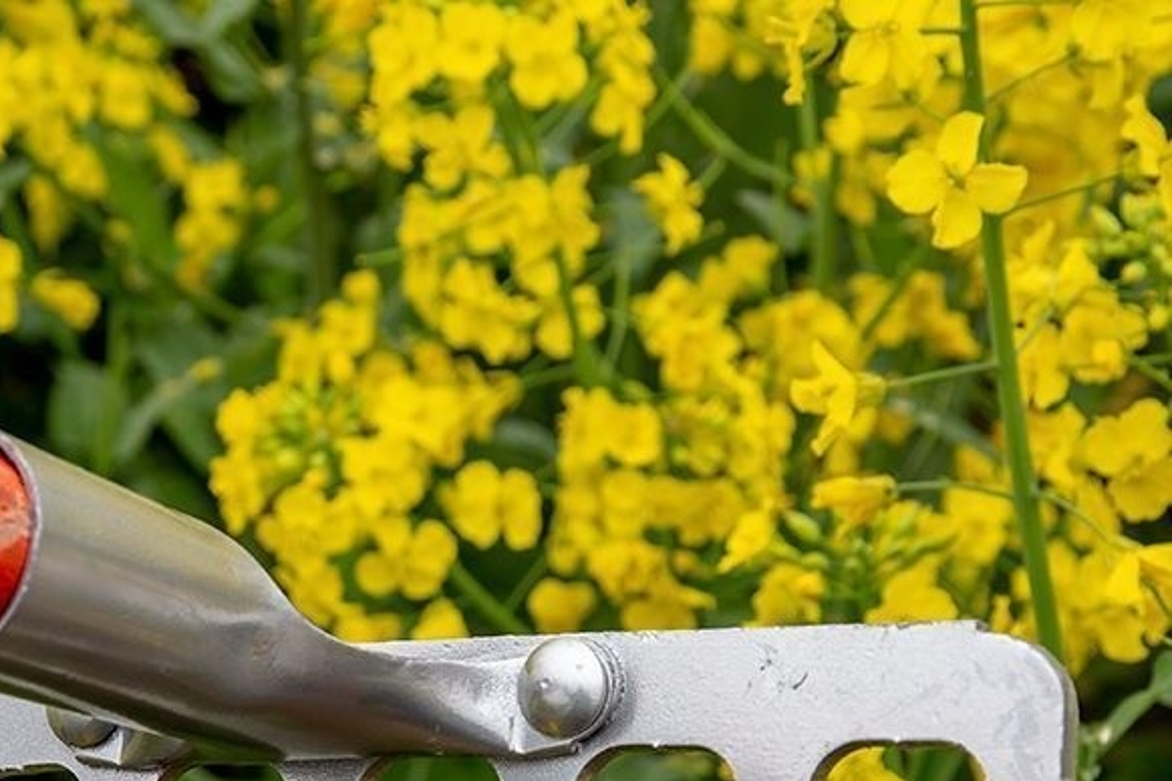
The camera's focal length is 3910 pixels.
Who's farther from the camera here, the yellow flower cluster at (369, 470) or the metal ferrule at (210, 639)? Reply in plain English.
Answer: For the yellow flower cluster at (369, 470) versus the metal ferrule at (210, 639), the deeper object is the yellow flower cluster.
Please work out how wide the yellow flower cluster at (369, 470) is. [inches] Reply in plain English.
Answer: Width-wise, the yellow flower cluster at (369, 470) comes in at 1.9 in.
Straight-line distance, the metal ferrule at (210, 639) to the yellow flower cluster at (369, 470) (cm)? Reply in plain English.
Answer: The real-world distance between the metal ferrule at (210, 639) and the yellow flower cluster at (369, 470) is approximately 18.1 cm.
